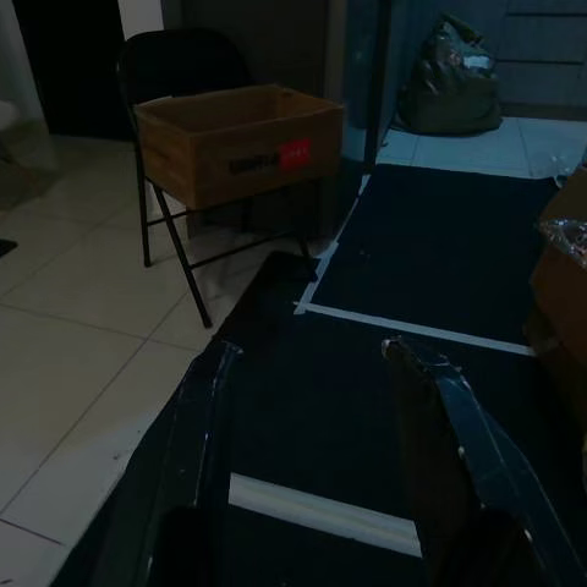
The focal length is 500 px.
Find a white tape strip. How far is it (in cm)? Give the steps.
Position in the image: (322, 514)
Edge pixels: (322, 530), (330, 500)
Apparent size = √((330 - 322)² + (530 - 500)²) = 31 px
Actual size ≈ 5.8 cm
Distance = focal length · actual size / apparent size = 500 · 5.8 / 31 = 93.5 cm
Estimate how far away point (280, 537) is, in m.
0.918
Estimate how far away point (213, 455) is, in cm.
7.5
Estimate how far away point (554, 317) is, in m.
1.199
